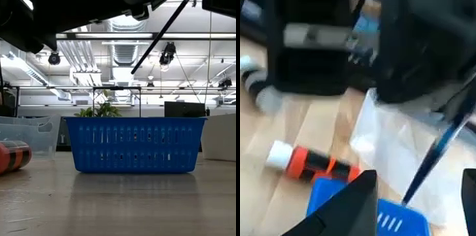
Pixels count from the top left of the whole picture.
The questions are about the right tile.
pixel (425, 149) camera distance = 57.2 centimetres
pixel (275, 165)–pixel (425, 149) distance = 29.2 centimetres
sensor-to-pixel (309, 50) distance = 17.8 centimetres
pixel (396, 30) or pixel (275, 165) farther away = Pixel (275, 165)
